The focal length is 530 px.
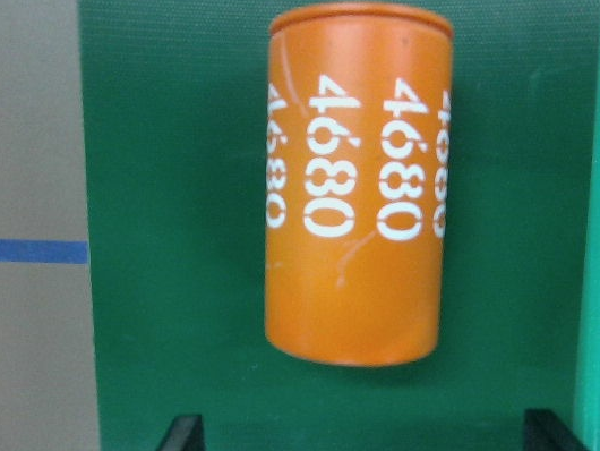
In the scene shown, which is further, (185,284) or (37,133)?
(37,133)

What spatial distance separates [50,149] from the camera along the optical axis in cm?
23.2

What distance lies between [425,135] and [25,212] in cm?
18.7

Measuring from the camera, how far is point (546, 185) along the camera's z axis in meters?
0.152

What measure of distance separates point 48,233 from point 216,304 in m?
0.112

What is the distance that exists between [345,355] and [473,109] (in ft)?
0.267

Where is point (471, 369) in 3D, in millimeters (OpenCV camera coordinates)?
(53, 45, 160)

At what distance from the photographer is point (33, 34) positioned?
227 mm

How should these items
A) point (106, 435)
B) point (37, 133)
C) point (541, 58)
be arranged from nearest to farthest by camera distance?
point (541, 58), point (106, 435), point (37, 133)

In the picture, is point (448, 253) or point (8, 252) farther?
point (8, 252)

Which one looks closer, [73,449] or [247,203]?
[247,203]

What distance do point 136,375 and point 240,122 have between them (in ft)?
0.283

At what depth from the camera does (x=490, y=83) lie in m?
0.152

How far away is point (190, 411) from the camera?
17.0 cm

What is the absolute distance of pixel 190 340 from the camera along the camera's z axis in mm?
167

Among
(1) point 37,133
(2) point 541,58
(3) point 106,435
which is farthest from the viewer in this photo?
(1) point 37,133

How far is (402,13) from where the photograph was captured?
119mm

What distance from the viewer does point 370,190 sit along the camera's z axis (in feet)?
0.401

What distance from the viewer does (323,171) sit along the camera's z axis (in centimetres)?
12.4

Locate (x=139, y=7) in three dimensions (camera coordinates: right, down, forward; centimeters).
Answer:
(-4.7, -6.4, 15.9)

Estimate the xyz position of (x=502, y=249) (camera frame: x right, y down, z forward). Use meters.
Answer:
(0.061, 0.007, 0.156)

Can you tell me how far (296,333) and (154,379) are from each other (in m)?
0.064

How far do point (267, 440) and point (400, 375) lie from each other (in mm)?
48
